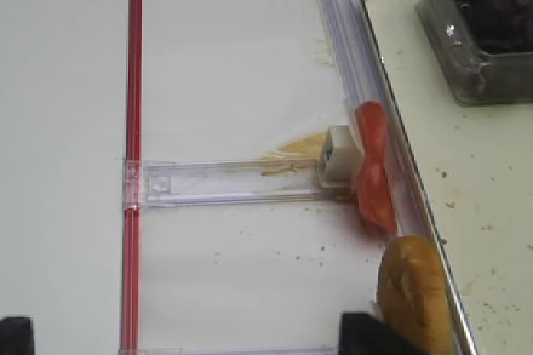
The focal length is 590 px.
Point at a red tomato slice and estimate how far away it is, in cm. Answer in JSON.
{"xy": [373, 198], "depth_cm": 35.8}
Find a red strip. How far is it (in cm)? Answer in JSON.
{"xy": [129, 331], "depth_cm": 35.2}
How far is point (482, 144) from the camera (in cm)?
41.7
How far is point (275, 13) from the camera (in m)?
0.506
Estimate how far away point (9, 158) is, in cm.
42.9
